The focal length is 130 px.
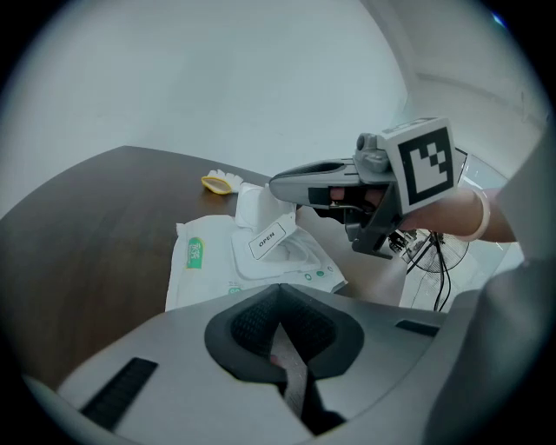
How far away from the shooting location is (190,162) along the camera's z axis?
0.43 m

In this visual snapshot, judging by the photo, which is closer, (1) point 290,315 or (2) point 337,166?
(1) point 290,315

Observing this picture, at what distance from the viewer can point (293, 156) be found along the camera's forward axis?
79.4 cm

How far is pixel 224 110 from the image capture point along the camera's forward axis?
47.5 cm

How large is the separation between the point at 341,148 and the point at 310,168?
1.05m

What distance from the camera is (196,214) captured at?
0.21 meters

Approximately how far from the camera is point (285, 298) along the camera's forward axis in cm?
9.5

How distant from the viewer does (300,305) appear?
80 millimetres

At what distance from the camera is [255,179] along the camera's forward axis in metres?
0.56

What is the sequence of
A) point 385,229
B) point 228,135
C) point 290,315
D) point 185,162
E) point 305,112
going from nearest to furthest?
point 290,315 → point 385,229 → point 185,162 → point 228,135 → point 305,112

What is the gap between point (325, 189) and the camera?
121mm

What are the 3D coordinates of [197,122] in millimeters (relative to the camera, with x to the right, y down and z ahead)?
(-372, -447, 452)

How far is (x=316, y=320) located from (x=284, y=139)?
83.5 centimetres

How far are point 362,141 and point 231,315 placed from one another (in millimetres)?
194

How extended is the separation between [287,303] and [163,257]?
0.14m

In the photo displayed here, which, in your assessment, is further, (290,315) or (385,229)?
(385,229)

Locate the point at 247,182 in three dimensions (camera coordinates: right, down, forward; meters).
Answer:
(-0.125, -0.151, 0.476)

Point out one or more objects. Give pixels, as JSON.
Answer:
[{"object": "thin white sheet", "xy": [270, 207]}, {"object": "wet wipes pack", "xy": [201, 265]}]
